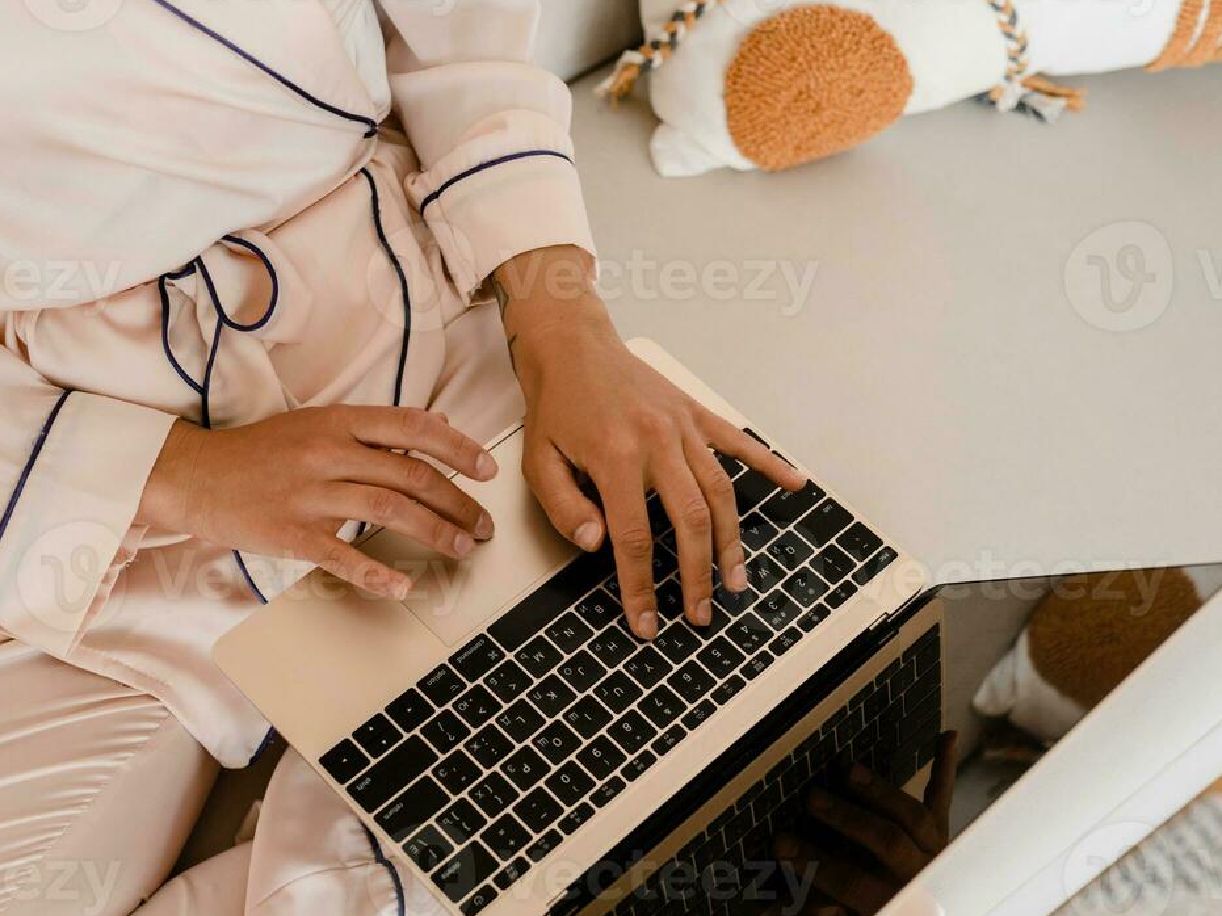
1. longest dimension the laptop keyboard @ (589,690)
249 mm.
